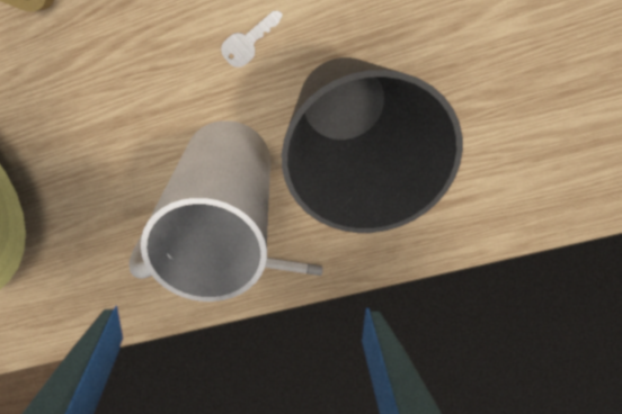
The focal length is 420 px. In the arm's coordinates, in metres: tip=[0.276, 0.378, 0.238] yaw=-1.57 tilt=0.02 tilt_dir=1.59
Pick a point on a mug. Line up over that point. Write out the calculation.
Mug: at (211, 234)
Going straight down, the gripper lands at: (261, 136)
Gap right in the image: about -0.032 m
Gap up in the image: about -0.049 m
Image right, in the arm's axes = (cos(yaw), sin(yaw)) = (cos(-1.57), sin(-1.57)) = (0.001, -1.000)
Image up, in the arm's axes = (-sin(yaw), cos(yaw)) = (1.000, 0.001)
Move = gap right * image right + gap up * image up = -0.032 * (0.001, -1.000) + (-0.049) * (1.000, 0.001) = (-0.049, 0.032) m
Goal = tip + move = (0.276, 0.378) + (-0.049, 0.032) = (0.227, 0.410) m
Distance to move = sqrt((-0.049)^2 + 0.032^2) = 0.059 m
Already lined up (within 0.02 m)? 0.059 >= 0.02, so no
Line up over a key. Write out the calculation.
Key: at (247, 42)
Going straight down, the gripper lands at: (261, 136)
Gap right in the image: about -0.009 m
Gap up in the image: about 0.069 m
Image right, in the arm's axes = (cos(yaw), sin(yaw)) = (cos(-1.57), sin(-1.57)) = (0.001, -1.000)
Image up, in the arm's axes = (-sin(yaw), cos(yaw)) = (1.000, 0.001)
Move = gap right * image right + gap up * image up = -0.009 * (0.001, -1.000) + 0.069 * (1.000, 0.001) = (0.069, 0.009) m
Goal = tip + move = (0.276, 0.378) + (0.069, 0.009) = (0.345, 0.387) m
Distance to move = sqrt(0.069^2 + 0.009^2) = 0.070 m
Already lined up (within 0.02 m)? 0.070 >= 0.02, so no
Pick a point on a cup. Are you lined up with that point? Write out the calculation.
Cup: at (370, 146)
Going straight down, the gripper lands at: (261, 136)
Gap right in the image: about 0.075 m
Gap up in the image: about 0.002 m
Image right, in the arm's axes = (cos(yaw), sin(yaw)) = (cos(-1.57), sin(-1.57)) = (0.001, -1.000)
Image up, in the arm's axes = (-sin(yaw), cos(yaw)) = (1.000, 0.001)
Move = gap right * image right + gap up * image up = 0.075 * (0.001, -1.000) + 0.002 * (1.000, 0.001) = (0.002, -0.075) m
Goal = tip + move = (0.276, 0.378) + (0.002, -0.075) = (0.278, 0.303) m
Distance to move = sqrt(0.002^2 + (-0.075)^2) = 0.075 m
Lined up (within 0.02 m)? 0.075 >= 0.02, so no
